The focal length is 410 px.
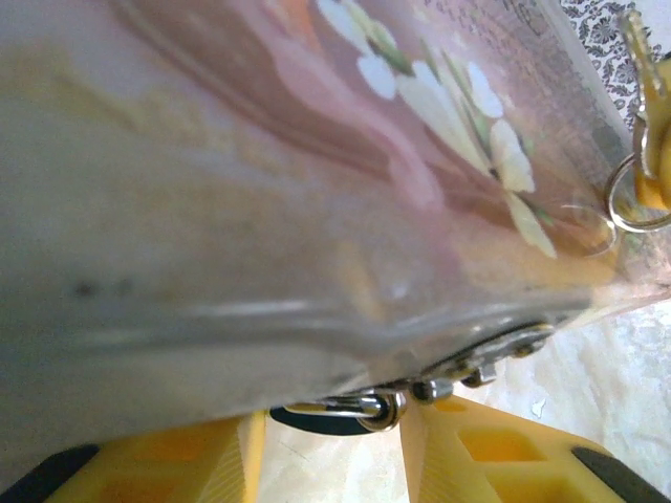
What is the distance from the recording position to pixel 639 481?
0.057 m

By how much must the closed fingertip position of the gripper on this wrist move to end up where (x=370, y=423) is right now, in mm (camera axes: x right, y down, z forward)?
(8, 0, -10)

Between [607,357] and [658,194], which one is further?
[607,357]

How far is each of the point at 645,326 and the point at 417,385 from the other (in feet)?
1.328

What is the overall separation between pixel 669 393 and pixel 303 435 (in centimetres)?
36.6

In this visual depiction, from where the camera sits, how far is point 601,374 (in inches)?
10.32

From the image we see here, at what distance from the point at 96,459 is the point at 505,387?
173mm

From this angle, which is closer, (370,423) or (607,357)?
(370,423)

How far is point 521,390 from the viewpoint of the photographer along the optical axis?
194 millimetres

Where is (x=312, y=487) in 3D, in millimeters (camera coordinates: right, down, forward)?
(-4, 62, 109)

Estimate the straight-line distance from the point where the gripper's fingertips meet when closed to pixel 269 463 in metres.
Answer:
0.027

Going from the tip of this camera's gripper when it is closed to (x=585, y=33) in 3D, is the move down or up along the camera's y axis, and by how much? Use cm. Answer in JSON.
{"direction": "up", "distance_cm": 32.0}

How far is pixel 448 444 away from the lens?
0.066 m

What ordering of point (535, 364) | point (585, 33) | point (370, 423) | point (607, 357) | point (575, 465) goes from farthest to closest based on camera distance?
point (585, 33) → point (607, 357) → point (535, 364) → point (370, 423) → point (575, 465)

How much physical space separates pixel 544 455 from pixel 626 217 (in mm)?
51

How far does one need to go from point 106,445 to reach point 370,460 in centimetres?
8.3

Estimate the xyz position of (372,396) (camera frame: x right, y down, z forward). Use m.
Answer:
(0.009, 0.028, 0.082)

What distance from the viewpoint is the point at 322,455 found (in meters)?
0.115

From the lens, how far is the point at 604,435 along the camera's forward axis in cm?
23.2

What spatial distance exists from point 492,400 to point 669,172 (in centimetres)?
13.4

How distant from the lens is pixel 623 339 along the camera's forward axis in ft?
1.041

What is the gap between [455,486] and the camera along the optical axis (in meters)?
0.059

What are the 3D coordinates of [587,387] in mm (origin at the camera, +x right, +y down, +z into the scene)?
(154, 79, 242)

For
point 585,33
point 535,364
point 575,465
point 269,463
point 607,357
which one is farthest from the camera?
point 585,33

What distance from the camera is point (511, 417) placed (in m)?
0.075

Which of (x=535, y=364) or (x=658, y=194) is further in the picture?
(x=535, y=364)

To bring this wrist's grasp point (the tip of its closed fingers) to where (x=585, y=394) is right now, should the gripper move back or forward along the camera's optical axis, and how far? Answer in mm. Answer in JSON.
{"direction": "forward", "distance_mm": 143}
